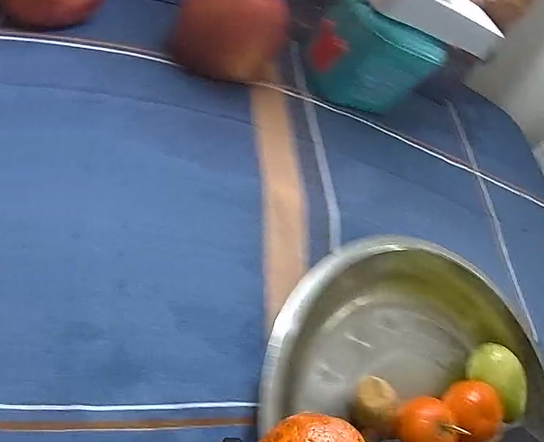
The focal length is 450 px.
From the lens, the spot at column 138, row 215 is about 21.4 centimeters away.
Looking at the spot at column 80, row 72 and the spot at column 99, row 305, the one further back is the spot at column 80, row 72.
From the viewpoint of this photo, the spot at column 197, row 91 is 28.1 centimeters away.
Out of the spot at column 538, row 235 and the spot at column 175, row 195, the one further from the camera is the spot at column 538, row 235.
The spot at column 81, row 389 sits 16.1 centimeters from the camera.
A straight line from the spot at column 80, row 72 to the spot at column 538, row 235 would be 45.0 centimeters long.
